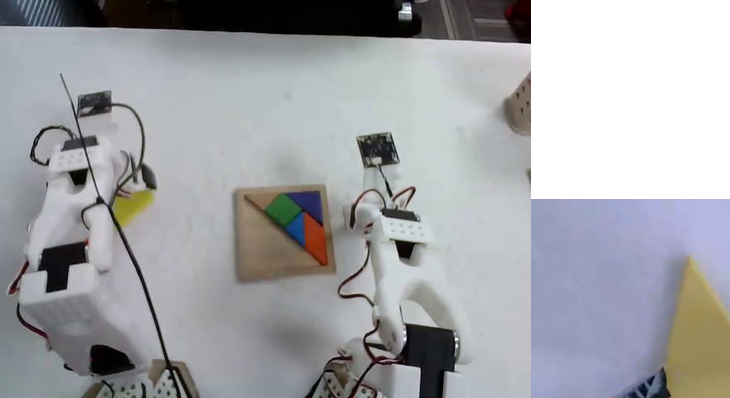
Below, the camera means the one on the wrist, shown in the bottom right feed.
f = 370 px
Taking depth into account, the spot at (610, 380) and the spot at (663, 377) are 2.0cm apart.
The spot at (711, 279) appears at a camera distance of 11.6cm.
Relative to the camera, the spot at (610, 380) sits at a depth of 12.7cm.
From where the picture was taken, the spot at (650, 248) is about 11.7cm away.
